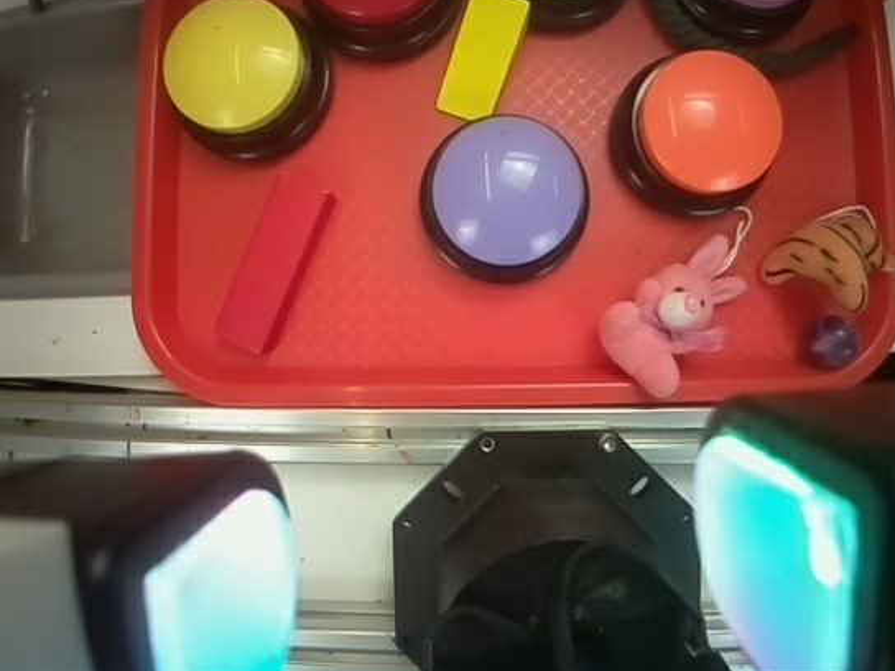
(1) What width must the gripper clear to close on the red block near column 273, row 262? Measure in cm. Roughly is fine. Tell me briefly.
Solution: Something like 3cm.
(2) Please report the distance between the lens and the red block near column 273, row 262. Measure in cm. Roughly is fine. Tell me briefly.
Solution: 28cm, roughly.
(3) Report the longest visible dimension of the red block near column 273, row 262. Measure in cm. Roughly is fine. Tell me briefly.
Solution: Around 10cm, longest side.
